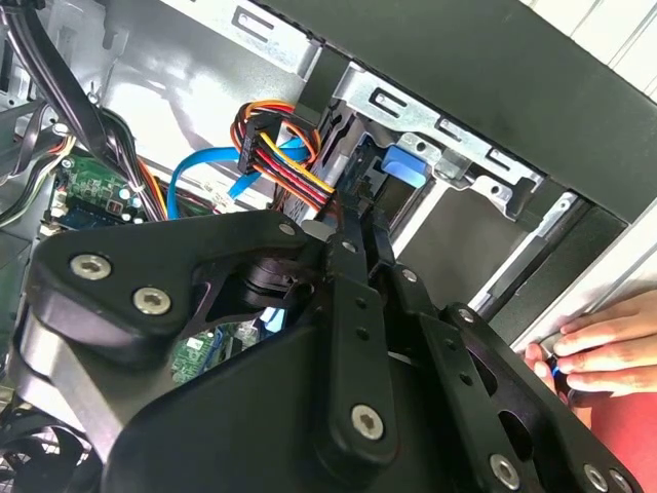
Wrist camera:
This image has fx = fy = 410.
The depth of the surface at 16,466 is thirty-two centimetres.
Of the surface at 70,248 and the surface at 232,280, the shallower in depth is the surface at 70,248.
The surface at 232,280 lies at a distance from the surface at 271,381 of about four centimetres.
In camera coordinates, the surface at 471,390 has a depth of eight centimetres.
